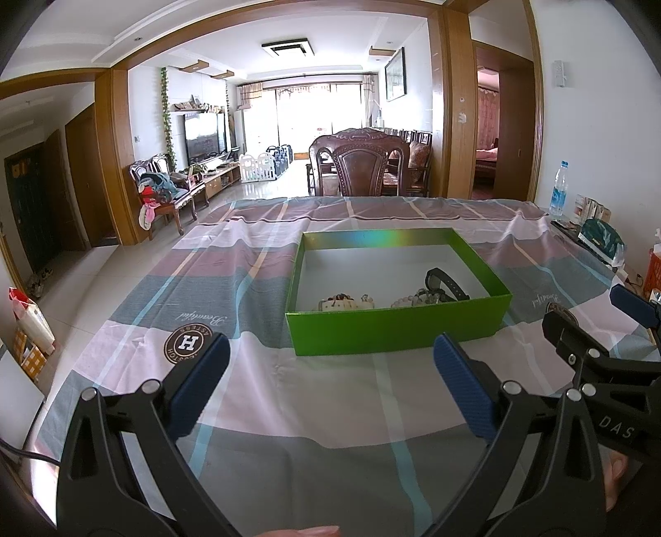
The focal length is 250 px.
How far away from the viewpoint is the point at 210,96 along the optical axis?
12.481 feet

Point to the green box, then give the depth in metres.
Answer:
(396, 330), 0.271 metres

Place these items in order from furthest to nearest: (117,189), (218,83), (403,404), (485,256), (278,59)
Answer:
(218,83) > (278,59) > (117,189) > (485,256) > (403,404)

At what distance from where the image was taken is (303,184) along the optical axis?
4032mm

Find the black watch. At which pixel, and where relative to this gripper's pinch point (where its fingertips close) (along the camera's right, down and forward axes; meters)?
[448,283], offset (0.173, -0.003, 0.217)

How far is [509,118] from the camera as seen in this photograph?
2.22 metres

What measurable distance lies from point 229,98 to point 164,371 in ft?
19.86

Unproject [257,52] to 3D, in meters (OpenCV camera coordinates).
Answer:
(-1.237, -3.536, 3.061)

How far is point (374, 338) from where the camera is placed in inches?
10.91

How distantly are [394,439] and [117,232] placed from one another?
11.931ft

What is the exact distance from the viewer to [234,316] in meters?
0.36

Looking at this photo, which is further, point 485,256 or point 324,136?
point 324,136

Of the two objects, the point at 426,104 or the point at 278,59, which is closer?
the point at 426,104

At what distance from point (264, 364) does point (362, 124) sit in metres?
5.91

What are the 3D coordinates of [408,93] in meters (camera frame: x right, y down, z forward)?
(1.107, -2.394, 2.916)

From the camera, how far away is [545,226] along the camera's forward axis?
1.883ft

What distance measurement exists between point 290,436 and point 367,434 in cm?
7.4

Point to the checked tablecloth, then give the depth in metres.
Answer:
(288,413), 0.224 metres

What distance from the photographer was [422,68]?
2262 mm

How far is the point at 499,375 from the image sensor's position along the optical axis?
0.771 ft
